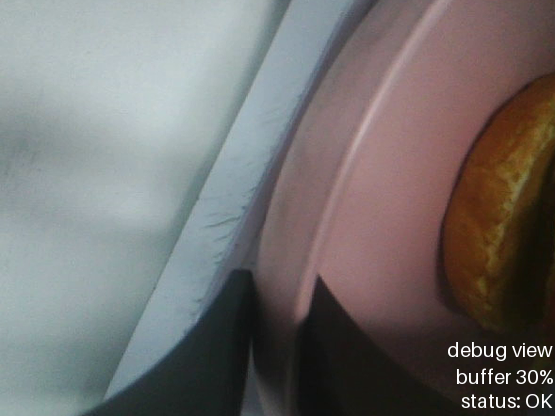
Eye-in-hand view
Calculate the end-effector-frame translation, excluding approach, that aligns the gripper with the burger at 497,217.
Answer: Approximately 0.073 m right and 0.007 m up.
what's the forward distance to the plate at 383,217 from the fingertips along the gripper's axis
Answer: Around 0.032 m to go.
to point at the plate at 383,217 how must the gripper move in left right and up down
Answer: 0.036 m right and 0.008 m up should do it.
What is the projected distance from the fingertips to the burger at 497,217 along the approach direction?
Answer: Around 0.034 m forward.
